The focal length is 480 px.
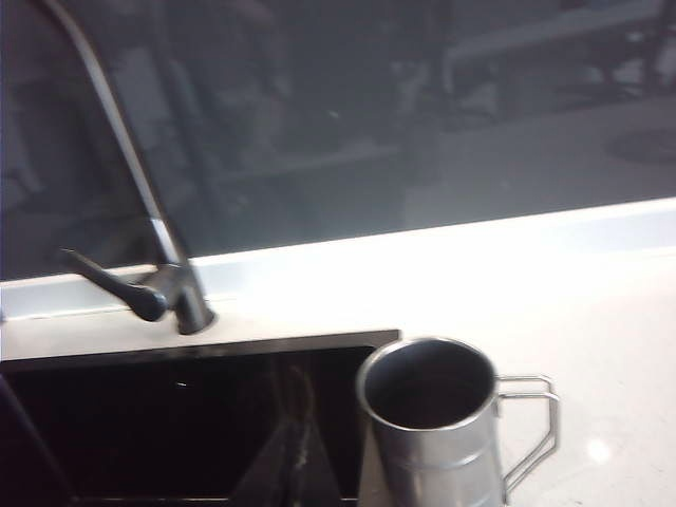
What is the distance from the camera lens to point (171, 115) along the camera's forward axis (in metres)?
0.54

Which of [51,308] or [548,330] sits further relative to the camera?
[51,308]

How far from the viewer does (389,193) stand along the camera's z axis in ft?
1.84

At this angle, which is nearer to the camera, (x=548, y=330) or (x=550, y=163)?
(x=548, y=330)

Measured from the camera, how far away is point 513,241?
0.54 metres

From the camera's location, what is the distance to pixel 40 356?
22.76 inches

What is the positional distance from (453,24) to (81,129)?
426 millimetres

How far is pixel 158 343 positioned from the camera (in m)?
0.56

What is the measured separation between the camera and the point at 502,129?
517mm

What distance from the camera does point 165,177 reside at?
0.58 m

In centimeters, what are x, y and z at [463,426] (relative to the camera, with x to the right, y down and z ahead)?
(5.7, 8.4, 23.1)

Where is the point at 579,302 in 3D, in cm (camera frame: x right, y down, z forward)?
(23.1, 5.0, 47.4)

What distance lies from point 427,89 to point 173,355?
15.36 inches

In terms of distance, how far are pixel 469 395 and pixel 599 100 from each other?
1.217 ft

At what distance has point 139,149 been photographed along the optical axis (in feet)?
1.68

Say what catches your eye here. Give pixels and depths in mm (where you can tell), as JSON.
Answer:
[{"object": "mug", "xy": [433, 424]}, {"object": "sink", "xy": [160, 424], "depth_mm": 535}]

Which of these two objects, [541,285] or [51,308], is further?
[51,308]

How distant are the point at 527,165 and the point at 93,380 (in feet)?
1.75
